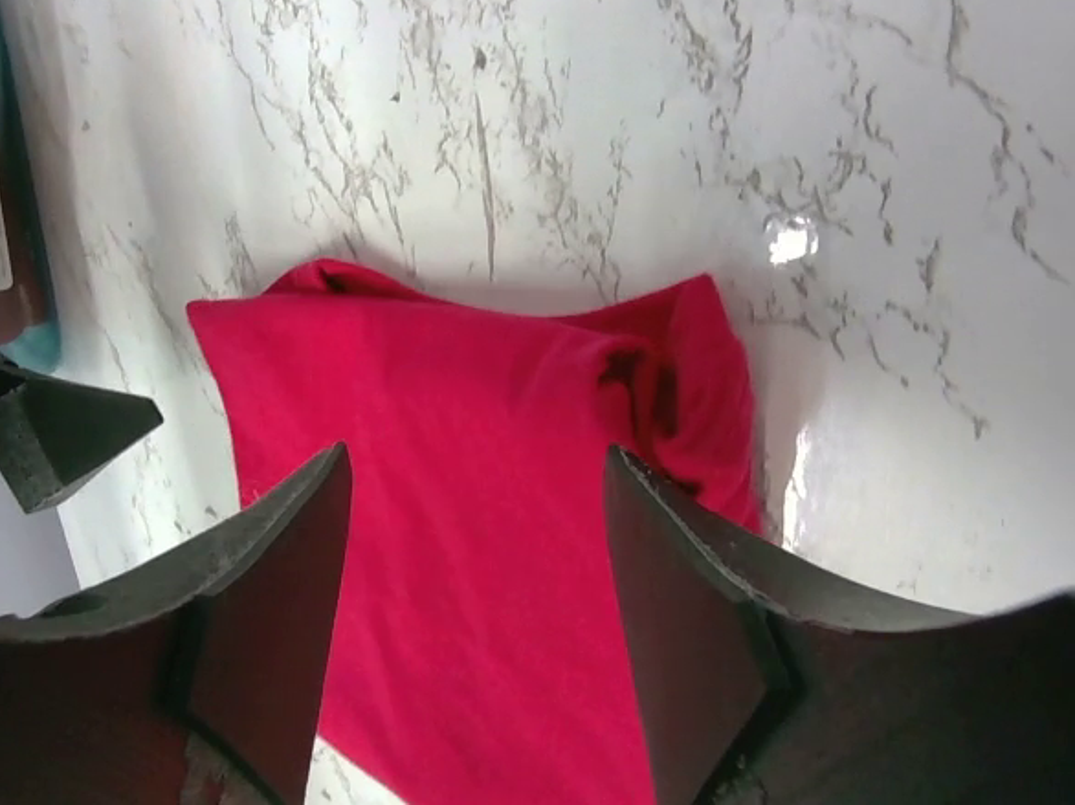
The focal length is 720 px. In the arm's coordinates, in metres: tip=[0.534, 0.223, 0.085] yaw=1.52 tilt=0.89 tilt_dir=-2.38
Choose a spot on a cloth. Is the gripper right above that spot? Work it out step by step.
Cloth: at (481, 690)
Spot straight below the gripper: (561, 425)
Error right in the image ≈ -0.041 m
Error up in the image ≈ -0.109 m
Image right, in the arm's axes = (cos(yaw), sin(yaw)) = (cos(1.52), sin(1.52)) = (0.051, 0.999)
Image up, in the arm's axes = (-sin(yaw), cos(yaw)) = (-0.999, 0.051)
Move = error right × image right + error up × image up = -0.041 × (0.051, 0.999) + (-0.109) × (-0.999, 0.051) = (0.107, -0.047) m
New position = tip + move = (0.534, 0.223) + (0.107, -0.047) = (0.641, 0.176) m
Length of the move = √(0.107² + (-0.047)²) = 0.117 m
Lined up (within 0.02 m)? 0.117 ≥ 0.02, so no
